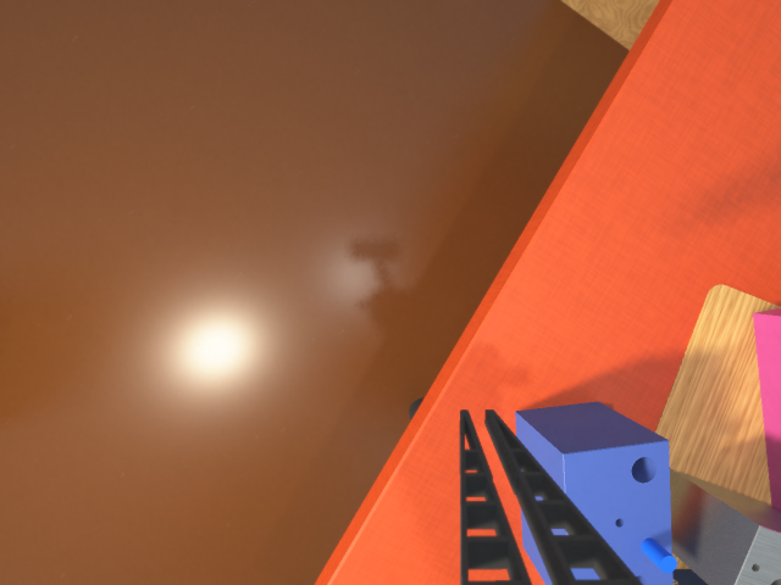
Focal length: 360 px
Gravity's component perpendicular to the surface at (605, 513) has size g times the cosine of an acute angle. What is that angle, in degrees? 0
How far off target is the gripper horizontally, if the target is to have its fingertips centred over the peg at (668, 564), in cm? 17.2
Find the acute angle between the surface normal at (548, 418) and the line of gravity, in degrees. 90
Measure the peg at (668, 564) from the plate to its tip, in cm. 1.4
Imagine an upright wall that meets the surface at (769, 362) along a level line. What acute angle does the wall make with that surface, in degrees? 0
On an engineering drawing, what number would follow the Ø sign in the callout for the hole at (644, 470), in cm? 1.6
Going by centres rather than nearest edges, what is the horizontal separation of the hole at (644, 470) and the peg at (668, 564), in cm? 4.9
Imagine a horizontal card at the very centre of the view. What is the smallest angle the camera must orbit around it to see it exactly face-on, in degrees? 6
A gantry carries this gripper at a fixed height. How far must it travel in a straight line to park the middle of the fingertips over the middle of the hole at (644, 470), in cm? 14.1
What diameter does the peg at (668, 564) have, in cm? 1.0
